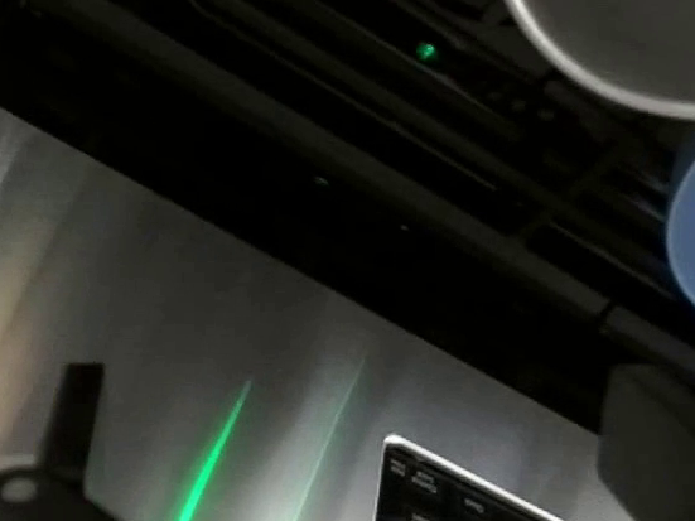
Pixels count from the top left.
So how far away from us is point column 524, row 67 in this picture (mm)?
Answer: About 471 mm
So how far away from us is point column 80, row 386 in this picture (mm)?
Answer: About 135 mm
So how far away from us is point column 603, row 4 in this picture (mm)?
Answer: About 386 mm
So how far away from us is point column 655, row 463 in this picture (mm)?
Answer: About 151 mm
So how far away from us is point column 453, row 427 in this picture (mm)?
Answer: About 460 mm
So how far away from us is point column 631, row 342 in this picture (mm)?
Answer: About 555 mm
